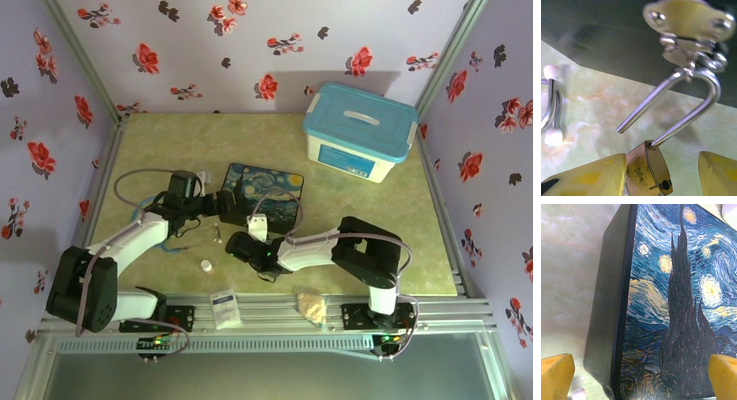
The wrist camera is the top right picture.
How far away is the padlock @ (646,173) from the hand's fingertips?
Estimated at 0.013 meters.
